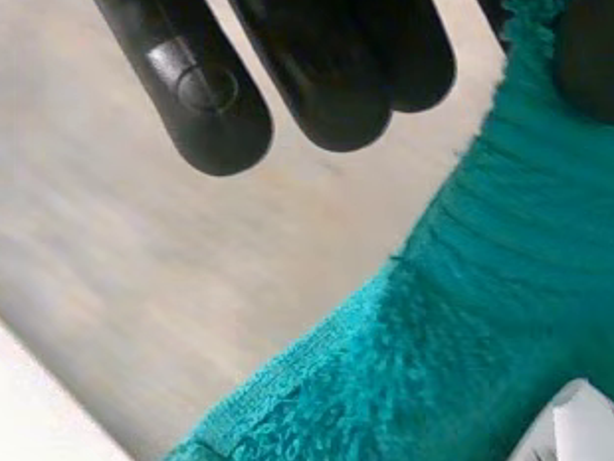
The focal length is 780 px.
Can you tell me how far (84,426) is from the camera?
739 millimetres

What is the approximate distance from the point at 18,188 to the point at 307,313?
14.18 inches

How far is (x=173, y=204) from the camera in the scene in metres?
0.730

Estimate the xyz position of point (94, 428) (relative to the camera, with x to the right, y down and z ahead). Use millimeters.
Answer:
(-183, 172, 739)

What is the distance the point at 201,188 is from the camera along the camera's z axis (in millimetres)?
718

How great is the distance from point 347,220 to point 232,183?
0.400 feet

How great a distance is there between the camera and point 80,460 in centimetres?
71.2

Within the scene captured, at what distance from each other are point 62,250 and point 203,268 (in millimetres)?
167

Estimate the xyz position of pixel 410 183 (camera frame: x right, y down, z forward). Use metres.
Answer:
(0.083, -0.038, 0.611)

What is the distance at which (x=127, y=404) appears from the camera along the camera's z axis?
727 millimetres

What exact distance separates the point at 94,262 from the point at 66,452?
16.7cm

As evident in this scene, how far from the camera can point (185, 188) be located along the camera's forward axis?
2.384 ft

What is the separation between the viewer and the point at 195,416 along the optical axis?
0.690m

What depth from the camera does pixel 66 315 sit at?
2.545ft

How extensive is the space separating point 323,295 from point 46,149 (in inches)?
13.92

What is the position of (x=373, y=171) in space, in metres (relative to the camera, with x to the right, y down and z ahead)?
(0.055, -0.049, 0.630)

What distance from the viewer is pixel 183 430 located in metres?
0.693
